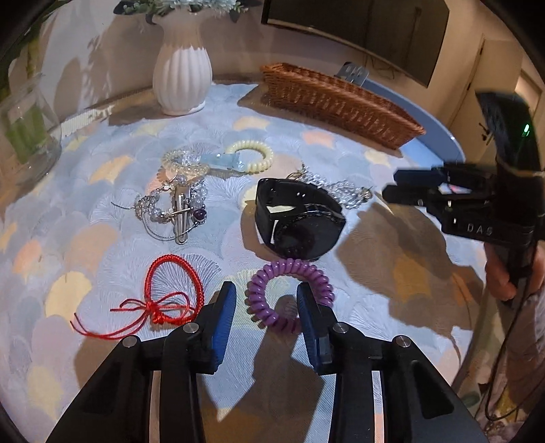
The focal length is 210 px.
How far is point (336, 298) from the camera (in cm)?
13.8
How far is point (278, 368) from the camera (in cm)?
10.7
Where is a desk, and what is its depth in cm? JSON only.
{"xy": [309, 161], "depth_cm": 22.7}
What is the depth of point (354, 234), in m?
0.174
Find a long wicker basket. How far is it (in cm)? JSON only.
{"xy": [341, 102], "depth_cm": 25.4}
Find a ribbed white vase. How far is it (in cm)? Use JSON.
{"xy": [181, 78], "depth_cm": 21.2}
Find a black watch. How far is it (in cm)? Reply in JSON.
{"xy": [300, 218], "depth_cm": 12.8}
